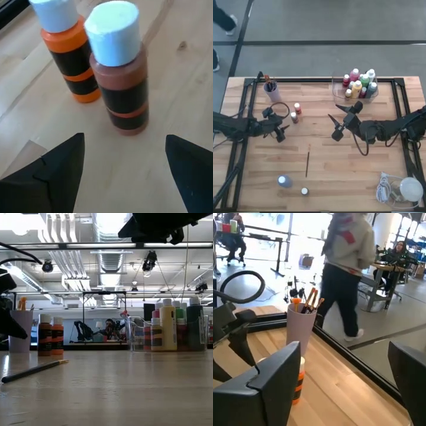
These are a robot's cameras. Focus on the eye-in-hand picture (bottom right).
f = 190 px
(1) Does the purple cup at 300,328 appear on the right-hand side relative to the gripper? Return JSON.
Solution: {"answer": false}
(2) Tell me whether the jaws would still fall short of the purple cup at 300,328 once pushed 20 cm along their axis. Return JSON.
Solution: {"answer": true}
